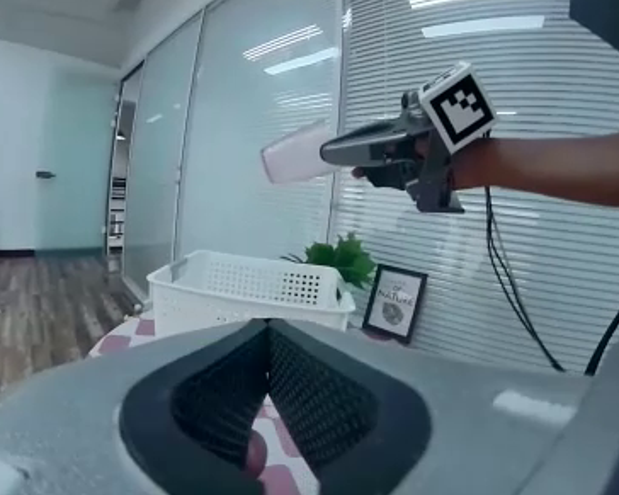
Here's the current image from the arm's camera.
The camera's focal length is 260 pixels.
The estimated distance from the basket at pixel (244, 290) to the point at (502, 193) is 74.9 centimetres.
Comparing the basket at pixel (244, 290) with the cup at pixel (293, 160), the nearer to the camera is the cup.
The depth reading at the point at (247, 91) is 109.5 centimetres.
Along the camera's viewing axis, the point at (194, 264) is 58.4 centimetres out.
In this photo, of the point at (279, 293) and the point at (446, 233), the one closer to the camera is the point at (279, 293).
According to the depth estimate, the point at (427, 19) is 62.8 centimetres from the camera.
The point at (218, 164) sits 126.1 centimetres from the camera.
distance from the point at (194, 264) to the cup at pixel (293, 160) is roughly 39.6 centimetres
